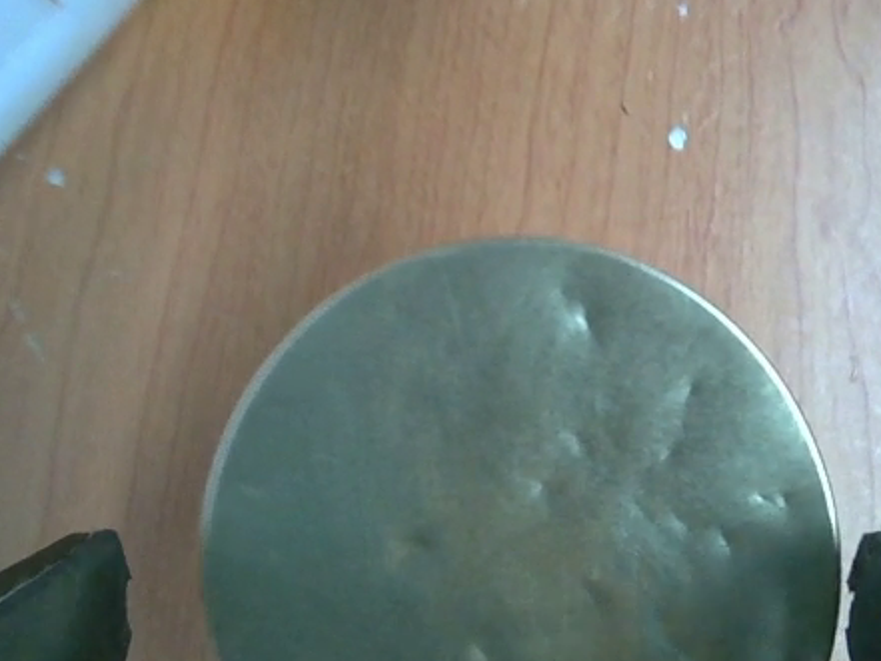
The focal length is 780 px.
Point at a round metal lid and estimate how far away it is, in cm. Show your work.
Position in the image: (520, 530)
Edges: (204, 509), (832, 509)
Size in pixels = 832 - 204 = 628 px
Physical size ~ 8.1 cm
Depth = focal length * physical size / size in pixels = 780 * 8.1 / 628 = 10.1 cm
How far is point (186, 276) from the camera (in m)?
0.17
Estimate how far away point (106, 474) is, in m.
0.17
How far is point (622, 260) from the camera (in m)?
0.10
